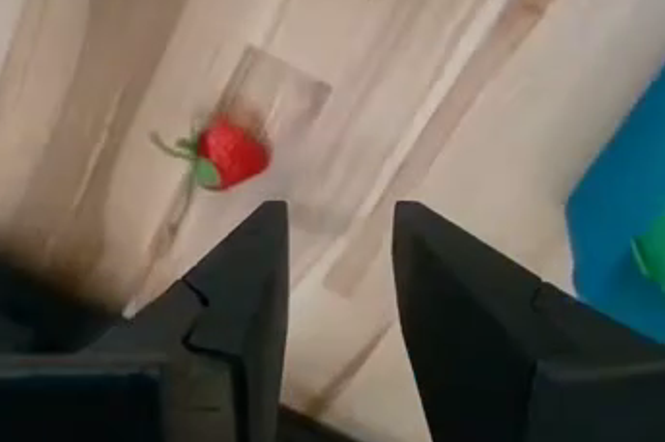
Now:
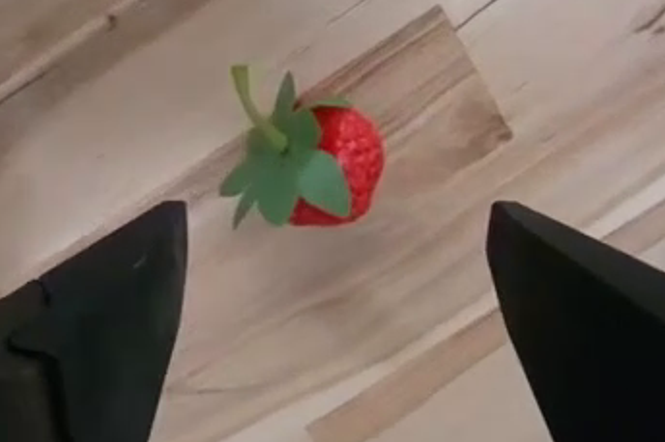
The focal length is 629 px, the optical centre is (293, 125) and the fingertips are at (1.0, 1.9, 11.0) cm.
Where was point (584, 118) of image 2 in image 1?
[371, 57]
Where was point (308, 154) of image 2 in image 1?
[198, 159]
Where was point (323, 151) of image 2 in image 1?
[204, 157]
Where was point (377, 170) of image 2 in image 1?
[246, 148]
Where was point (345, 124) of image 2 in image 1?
[212, 138]
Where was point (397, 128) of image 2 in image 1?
[267, 112]
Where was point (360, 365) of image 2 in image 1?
[330, 241]
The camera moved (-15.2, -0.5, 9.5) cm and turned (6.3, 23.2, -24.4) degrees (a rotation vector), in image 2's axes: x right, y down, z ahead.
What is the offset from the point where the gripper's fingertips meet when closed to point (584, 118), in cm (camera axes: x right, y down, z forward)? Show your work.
Same point in image 1: (371, 57)
Lens distortion: small
With the camera's turn undone = (371, 57) rotated by (-6.3, -23.2, 24.4) degrees = (126, 108)
Disparity in x = 126 - 584 = -458 px
Pixels from centre = 126 - 293 = -167 px
Depth = (focal length * move right - pixels from centre * move ahead) / disparity = (629 * (-15.2) - (-167) * 9.5) / (-458) = (-9560.8 - (-1586.5)) / (-458) = -7974.3 / (-458) = 17.4 cm
Right of the camera = (x - centre x) * depth / focal length = (584 - 293) * 17.4 / 629 = 8.0 cm
Down from the camera = (y - centre y) * depth / focal length = (118 - 125) * 17.4 / 629 = -0.2 cm
Offset = (right, down, depth) - fingertips = (8.0, -0.2, 17.4) - (1.0, 1.9, 11.0) = (7.0, -2.1, 6.4) cm
Would closing now pinch that exact spot? no
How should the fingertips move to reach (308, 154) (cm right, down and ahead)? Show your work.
Same point in image 1: (198, 159)
Lens distortion: small
With the camera's turn undone = (198, 159) rotated by (-6.3, -23.2, 24.4) degrees = (-114, 129)
Disparity in x = -114 - 308 = -422 px
Pixels from centre = -114 - 293 = -407 px
Depth = (focal length * move right - pixels from centre * move ahead) / disparity = (629 * (-15.2) - (-407) * 9.5) / (-422) = (-9560.8 - (-3866.5)) / (-422) = -5694.3 / (-422) = 13.5 cm
Right of the camera = (x - centre x) * depth / focal length = (308 - 293) * 13.5 / 629 = 0.3 cm
Down from the camera = (y - centre y) * depth / focal length = (154 - 125) * 13.5 / 629 = 0.6 cm
Offset = (right, down, depth) - fingertips = (0.3, 0.6, 13.5) - (1.0, 1.9, 11.0) = (-0.7, -1.3, 2.5) cm
Would closing now pinch that exact spot? no
